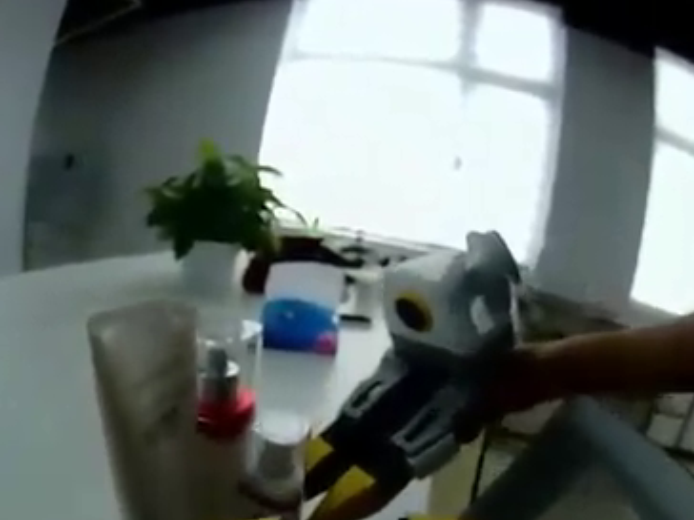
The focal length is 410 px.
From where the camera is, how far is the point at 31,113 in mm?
1957

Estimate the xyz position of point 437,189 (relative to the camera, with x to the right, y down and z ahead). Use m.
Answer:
(0.500, -0.405, 2.207)

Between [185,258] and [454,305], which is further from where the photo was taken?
[185,258]

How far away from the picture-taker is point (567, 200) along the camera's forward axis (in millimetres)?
1998

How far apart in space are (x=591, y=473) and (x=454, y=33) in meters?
2.526

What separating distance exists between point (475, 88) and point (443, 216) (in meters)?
0.801

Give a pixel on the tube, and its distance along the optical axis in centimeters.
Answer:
(147, 431), 11.7 centimeters

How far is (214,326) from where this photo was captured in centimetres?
68.7

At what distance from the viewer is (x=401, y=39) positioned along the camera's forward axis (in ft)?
7.208

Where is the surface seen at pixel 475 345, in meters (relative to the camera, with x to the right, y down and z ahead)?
(0.073, 0.046, 0.216)

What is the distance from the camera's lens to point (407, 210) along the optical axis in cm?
224.7

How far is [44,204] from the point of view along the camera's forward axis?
2558mm

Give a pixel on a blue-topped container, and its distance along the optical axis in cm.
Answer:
(302, 320), 63.6 cm

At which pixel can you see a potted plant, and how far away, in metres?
(216, 210), 0.912 metres

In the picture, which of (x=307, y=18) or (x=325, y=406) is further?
(x=307, y=18)

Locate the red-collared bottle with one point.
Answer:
(224, 399)

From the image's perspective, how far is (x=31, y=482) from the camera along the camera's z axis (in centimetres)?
21.3

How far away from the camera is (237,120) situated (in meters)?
2.359

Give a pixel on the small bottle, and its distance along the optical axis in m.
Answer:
(279, 460), 0.159 m

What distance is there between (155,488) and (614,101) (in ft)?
8.686

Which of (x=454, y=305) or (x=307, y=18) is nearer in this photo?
(x=454, y=305)

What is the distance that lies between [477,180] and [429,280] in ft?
6.903
